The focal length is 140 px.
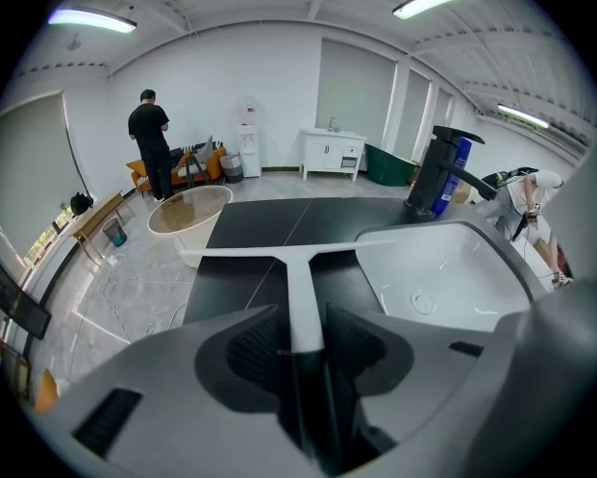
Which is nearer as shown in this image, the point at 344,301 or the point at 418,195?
the point at 344,301

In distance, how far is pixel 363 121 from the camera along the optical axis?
2.11 m

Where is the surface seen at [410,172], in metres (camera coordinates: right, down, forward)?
(2.166, -1.278, 2.220)

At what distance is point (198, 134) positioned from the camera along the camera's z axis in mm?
1820

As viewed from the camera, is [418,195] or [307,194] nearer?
[418,195]

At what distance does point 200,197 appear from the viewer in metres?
1.05

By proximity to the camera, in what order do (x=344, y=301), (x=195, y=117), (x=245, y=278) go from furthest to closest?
(x=195, y=117)
(x=245, y=278)
(x=344, y=301)

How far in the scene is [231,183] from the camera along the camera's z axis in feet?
6.83

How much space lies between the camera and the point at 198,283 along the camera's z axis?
13.1 centimetres

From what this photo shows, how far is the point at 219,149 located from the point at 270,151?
2.763 ft

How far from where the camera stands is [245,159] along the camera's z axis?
2051 mm

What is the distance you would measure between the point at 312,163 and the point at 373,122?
161.1 centimetres

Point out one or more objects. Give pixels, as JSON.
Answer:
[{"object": "handle", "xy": [298, 292]}, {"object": "person", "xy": [149, 141]}]

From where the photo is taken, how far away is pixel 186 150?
1886 mm

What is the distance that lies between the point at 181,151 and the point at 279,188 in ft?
6.16

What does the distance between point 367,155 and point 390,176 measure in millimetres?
560

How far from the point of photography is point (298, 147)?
89.33 inches

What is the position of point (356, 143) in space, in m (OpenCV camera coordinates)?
(0.894, -1.486, 1.922)
